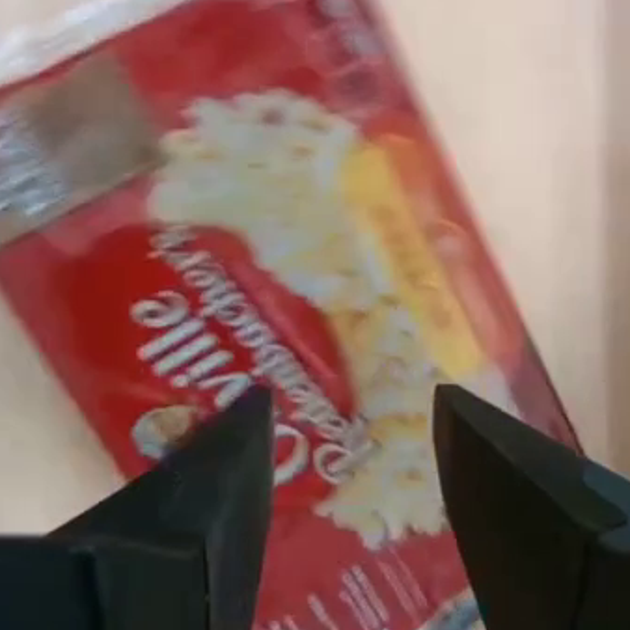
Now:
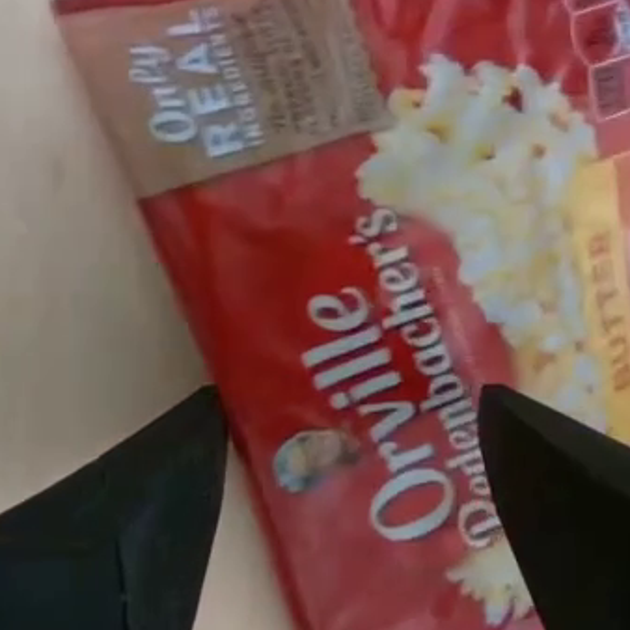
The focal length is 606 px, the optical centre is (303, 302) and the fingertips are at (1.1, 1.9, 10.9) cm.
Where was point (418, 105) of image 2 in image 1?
[189, 140]
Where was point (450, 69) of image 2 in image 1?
[212, 107]
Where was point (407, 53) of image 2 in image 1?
[175, 103]
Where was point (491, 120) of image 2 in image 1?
[254, 138]
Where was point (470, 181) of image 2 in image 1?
[248, 188]
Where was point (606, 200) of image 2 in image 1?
[381, 177]
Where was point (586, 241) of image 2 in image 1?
[370, 213]
